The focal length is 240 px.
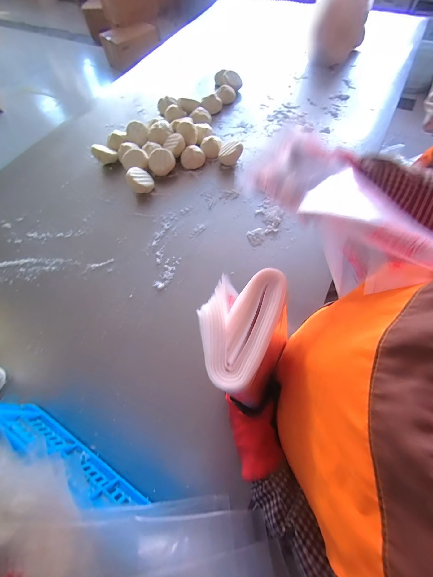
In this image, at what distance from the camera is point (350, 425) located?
17.3cm

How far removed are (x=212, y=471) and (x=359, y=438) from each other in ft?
1.26

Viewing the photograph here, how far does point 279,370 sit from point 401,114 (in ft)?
9.03

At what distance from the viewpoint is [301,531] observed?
0.28 m

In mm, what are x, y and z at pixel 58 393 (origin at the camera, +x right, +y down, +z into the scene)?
(-318, 212, 488)

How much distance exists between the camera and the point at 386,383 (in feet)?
0.53

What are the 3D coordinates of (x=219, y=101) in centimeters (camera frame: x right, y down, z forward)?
(1.0, -67.6, 88.0)

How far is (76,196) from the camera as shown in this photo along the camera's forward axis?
0.74 metres

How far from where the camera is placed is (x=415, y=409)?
143mm

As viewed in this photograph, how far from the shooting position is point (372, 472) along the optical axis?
0.503ft

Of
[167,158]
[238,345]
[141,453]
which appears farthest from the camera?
[167,158]

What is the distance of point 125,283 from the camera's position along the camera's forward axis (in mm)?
587

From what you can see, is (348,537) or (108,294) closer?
(348,537)

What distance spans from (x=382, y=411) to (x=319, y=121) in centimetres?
98.9

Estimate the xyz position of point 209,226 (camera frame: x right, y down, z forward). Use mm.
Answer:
(-19, -166, 651)

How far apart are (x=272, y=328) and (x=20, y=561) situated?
39.7 cm

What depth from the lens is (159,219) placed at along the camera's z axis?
67.4 cm

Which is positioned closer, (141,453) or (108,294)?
(141,453)

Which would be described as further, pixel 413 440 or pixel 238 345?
pixel 238 345

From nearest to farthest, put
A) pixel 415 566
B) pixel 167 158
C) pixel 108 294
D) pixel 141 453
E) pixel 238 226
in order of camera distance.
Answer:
pixel 415 566 < pixel 141 453 < pixel 108 294 < pixel 238 226 < pixel 167 158

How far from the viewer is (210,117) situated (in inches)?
33.27

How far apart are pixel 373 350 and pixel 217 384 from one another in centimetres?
14.1

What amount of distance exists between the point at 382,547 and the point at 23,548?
15.03 inches
